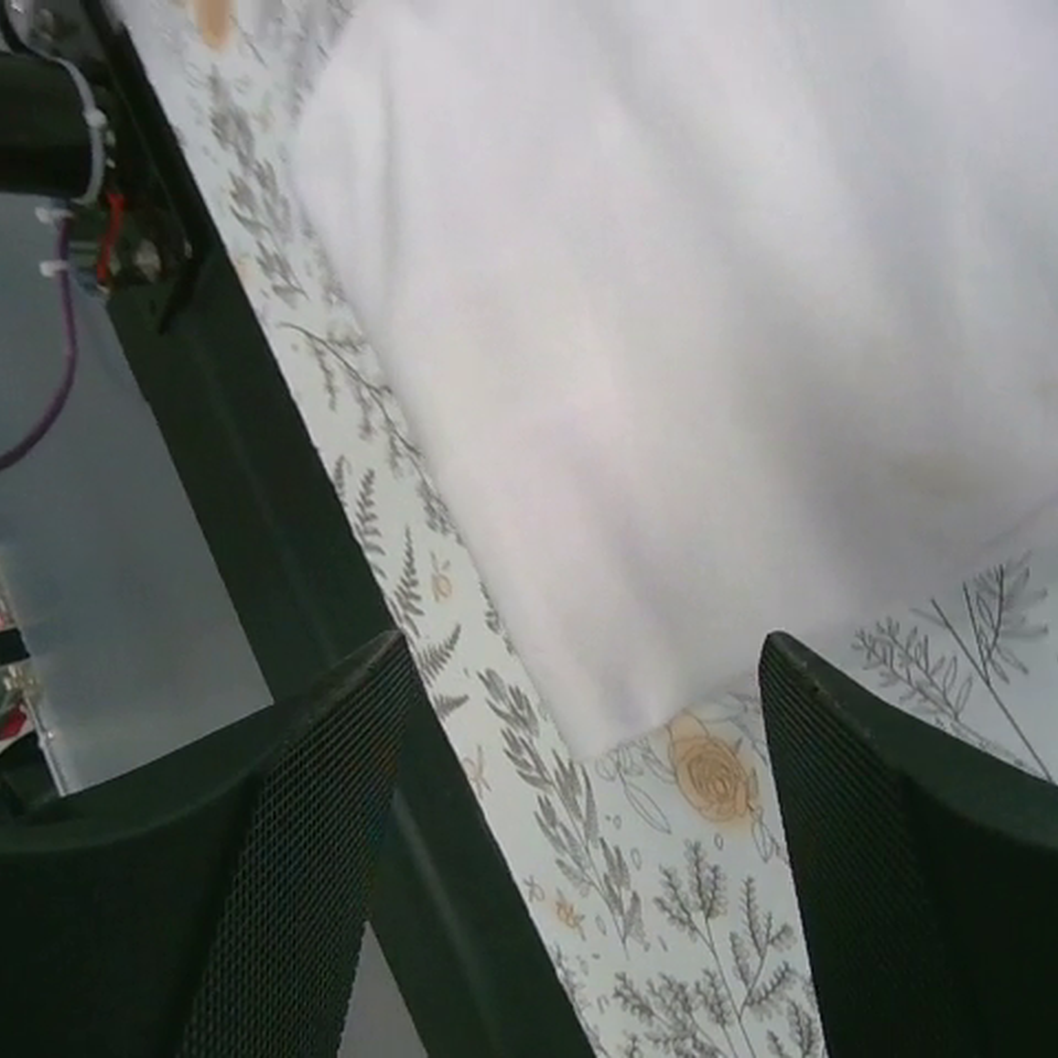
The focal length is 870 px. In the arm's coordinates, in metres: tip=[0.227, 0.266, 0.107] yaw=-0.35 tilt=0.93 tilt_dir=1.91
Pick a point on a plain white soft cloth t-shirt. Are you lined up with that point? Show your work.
Plain white soft cloth t-shirt: at (770, 307)
Going straight down, the gripper lands at: (799, 569)
Gap right in the picture ≈ -0.007 m
Gap up in the picture ≈ 0.061 m
Picture right, in the arm's axes = (cos(yaw), sin(yaw)) = (cos(-0.35), sin(-0.35)) = (0.939, -0.343)
Picture up, in the arm's axes = (-sin(yaw), cos(yaw)) = (0.343, 0.939)
Move = gap right × picture right + gap up × picture up = -0.007 × (0.939, -0.343) + 0.061 × (0.343, 0.939) = (0.014, 0.060) m
New position = tip + move = (0.227, 0.266) + (0.014, 0.060) = (0.241, 0.326) m
Distance to move = √(0.014² + 0.060²) = 0.062 m
Lined up (within 0.02 m)? 0.062 ≥ 0.02, so no
